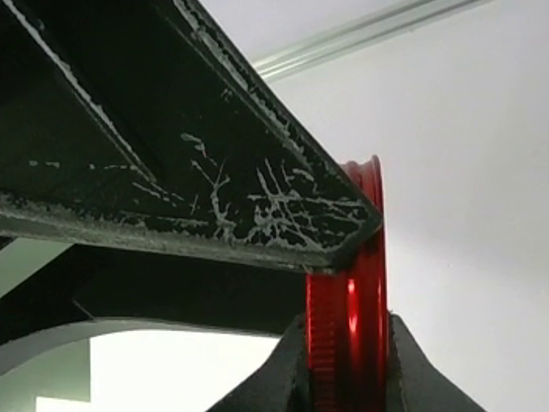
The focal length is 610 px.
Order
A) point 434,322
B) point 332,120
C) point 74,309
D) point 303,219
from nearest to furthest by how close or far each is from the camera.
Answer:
point 303,219, point 74,309, point 434,322, point 332,120

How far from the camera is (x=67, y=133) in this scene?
11.1 cm

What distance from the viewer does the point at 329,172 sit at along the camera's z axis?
10.4 cm

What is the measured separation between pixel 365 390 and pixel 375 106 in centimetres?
76.2

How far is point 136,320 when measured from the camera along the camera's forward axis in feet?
0.576

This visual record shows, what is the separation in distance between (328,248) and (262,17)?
31.16 inches

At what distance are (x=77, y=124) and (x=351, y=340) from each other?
6.0cm

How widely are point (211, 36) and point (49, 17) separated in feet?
0.101

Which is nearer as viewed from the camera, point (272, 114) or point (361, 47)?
point (272, 114)

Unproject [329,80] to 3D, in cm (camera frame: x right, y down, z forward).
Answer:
(8.1, -17.9, 88.7)

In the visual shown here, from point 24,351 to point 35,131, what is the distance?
0.100 meters

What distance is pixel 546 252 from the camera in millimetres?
659

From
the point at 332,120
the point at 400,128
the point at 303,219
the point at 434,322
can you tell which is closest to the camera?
the point at 303,219

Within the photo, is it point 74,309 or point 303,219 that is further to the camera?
point 74,309

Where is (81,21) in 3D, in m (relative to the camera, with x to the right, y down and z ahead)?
(-0.034, -0.033, 0.119)

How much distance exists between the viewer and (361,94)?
85.3 centimetres

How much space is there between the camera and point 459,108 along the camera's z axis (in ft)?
2.532

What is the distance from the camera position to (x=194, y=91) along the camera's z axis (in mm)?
111

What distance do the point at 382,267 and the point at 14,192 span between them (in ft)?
0.203

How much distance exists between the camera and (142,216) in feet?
0.341

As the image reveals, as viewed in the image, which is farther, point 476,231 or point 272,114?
point 476,231

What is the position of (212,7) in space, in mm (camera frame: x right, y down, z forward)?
(-76, -256, 826)

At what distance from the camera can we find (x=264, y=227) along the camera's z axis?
102 millimetres
